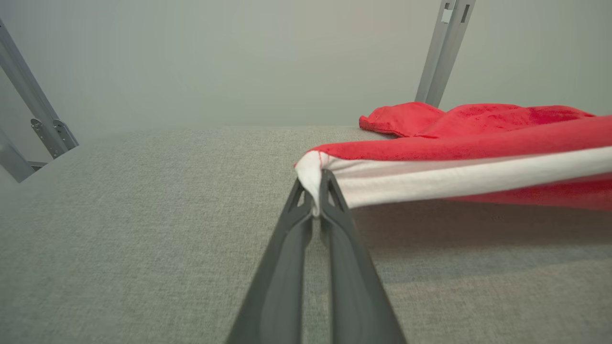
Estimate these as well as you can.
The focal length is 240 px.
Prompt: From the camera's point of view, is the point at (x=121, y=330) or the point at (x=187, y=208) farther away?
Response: point at (x=187, y=208)

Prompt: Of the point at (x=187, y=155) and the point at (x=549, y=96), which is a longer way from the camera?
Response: point at (x=549, y=96)

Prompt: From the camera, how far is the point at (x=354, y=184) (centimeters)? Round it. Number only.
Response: 11

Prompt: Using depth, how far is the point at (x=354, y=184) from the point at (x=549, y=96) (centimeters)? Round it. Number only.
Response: 80

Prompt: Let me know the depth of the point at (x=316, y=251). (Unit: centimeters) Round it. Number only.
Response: 16

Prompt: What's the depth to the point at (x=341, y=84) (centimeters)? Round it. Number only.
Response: 57

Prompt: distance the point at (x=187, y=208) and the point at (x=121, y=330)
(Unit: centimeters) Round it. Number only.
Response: 9

